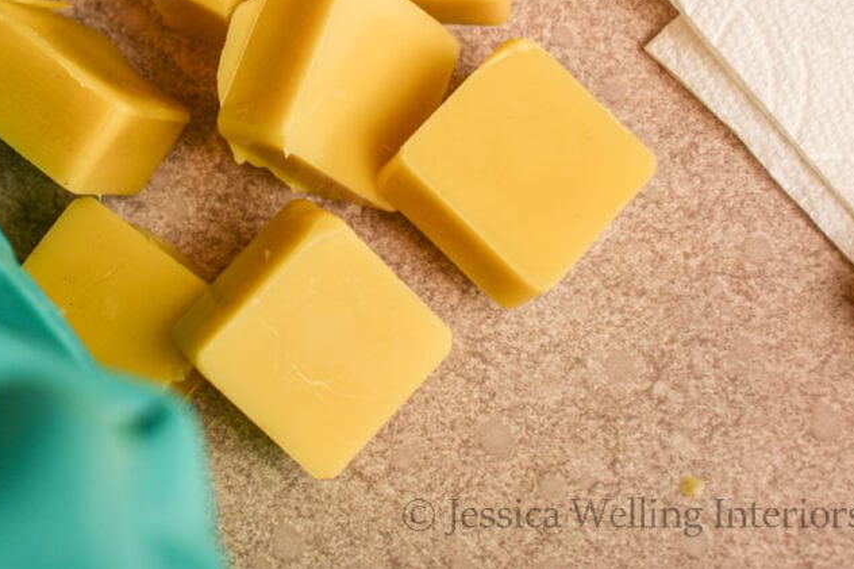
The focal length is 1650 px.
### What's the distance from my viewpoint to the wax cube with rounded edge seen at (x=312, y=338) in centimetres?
23.3

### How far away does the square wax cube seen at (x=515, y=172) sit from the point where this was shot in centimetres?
23.3

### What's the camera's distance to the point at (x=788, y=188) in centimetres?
25.1

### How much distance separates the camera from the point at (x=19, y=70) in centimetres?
23.5

